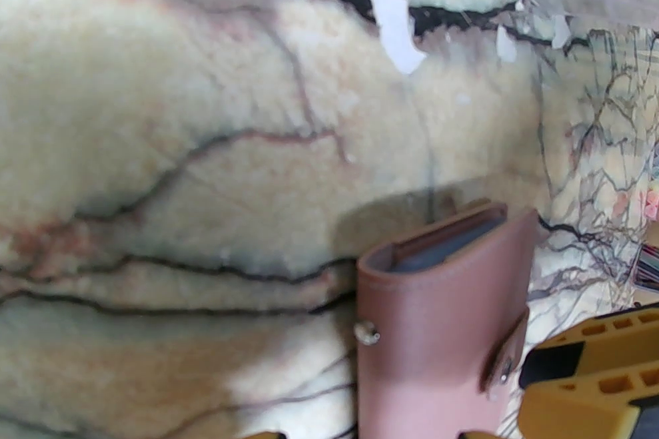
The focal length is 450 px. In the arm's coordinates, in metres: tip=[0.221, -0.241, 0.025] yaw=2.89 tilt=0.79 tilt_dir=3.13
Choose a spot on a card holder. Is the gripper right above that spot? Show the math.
Card holder: pixel (443, 292)
Spot straight below the gripper: (292, 395)
Error right in the picture ≈ 0.029 m
Error up in the picture ≈ 0.027 m
Picture right, in the arm's axes = (cos(yaw), sin(yaw)) = (cos(2.89), sin(2.89)) = (-0.969, 0.249)
Picture up, in the arm's axes = (-sin(yaw), cos(yaw)) = (-0.249, -0.969)
Move = error right × picture right + error up × picture up = 0.029 × (-0.969, 0.249) + 0.027 × (-0.249, -0.969) = (-0.035, -0.019) m
New position = tip + move = (0.221, -0.241) + (-0.035, -0.019) = (0.186, -0.260) m
Length of the move = √((-0.035)² + (-0.019)²) = 0.040 m
Lined up (within 0.02 m)? 0.040 ≥ 0.02, so no
